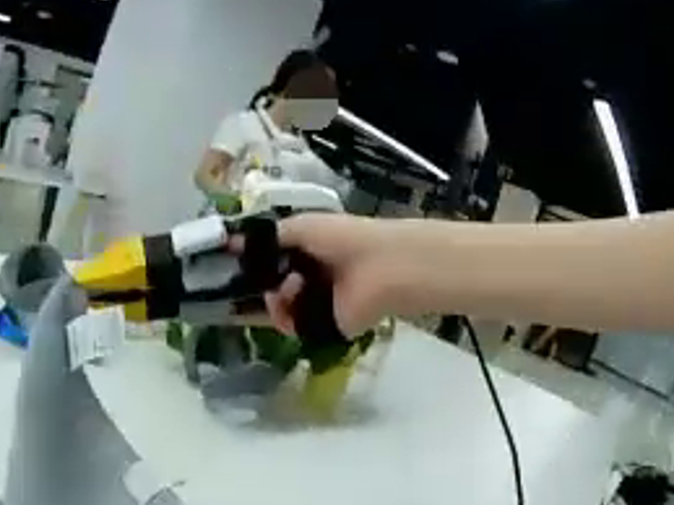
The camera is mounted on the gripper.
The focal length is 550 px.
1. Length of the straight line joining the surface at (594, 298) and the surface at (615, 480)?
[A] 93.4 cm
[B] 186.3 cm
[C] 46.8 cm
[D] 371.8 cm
[A] 93.4 cm
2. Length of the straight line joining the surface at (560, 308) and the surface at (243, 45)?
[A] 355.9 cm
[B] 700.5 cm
[A] 355.9 cm
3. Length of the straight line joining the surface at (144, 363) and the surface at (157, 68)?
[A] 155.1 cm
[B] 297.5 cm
[B] 297.5 cm
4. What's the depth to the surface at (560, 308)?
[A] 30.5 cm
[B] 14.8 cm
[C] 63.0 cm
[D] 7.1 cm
[A] 30.5 cm
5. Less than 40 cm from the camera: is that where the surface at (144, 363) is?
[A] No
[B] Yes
[A] No
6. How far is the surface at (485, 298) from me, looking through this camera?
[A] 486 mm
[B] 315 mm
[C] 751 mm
[B] 315 mm
